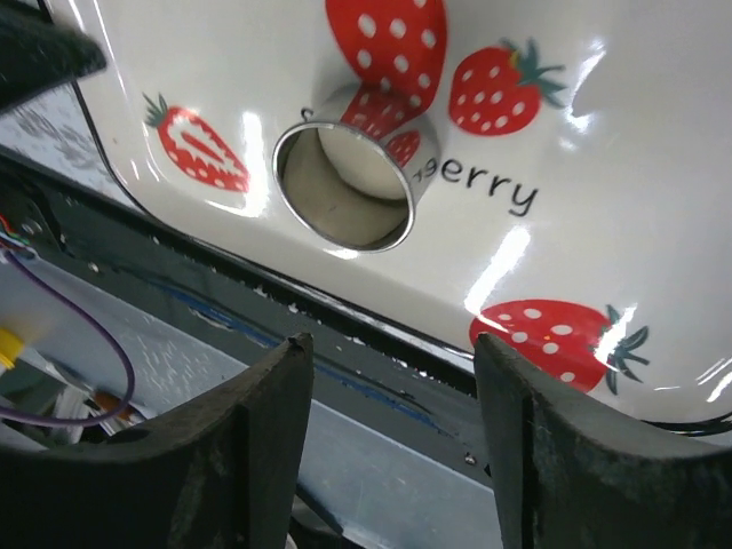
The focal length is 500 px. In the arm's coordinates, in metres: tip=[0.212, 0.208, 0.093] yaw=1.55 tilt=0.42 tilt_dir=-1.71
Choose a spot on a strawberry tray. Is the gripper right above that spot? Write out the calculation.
Strawberry tray: at (628, 114)
Spot straight below the gripper: (480, 181)
Gap right in the image: about 0.046 m
Gap up in the image: about 0.039 m
Image right, in the arm's axes = (cos(yaw), sin(yaw)) = (cos(1.55), sin(1.55)) = (0.021, 1.000)
Image up, in the arm's axes = (-sin(yaw), cos(yaw)) = (-1.000, 0.021)
Move = gap right * image right + gap up * image up = 0.046 * (0.021, 1.000) + 0.039 * (-1.000, 0.021) = (-0.038, 0.047) m
New position = tip + move = (0.212, 0.208) + (-0.038, 0.047) = (0.174, 0.255) m
Length of the move = sqrt((-0.038)^2 + 0.047^2) = 0.060 m
Lined up (within 0.02 m)? 0.060 >= 0.02, so no
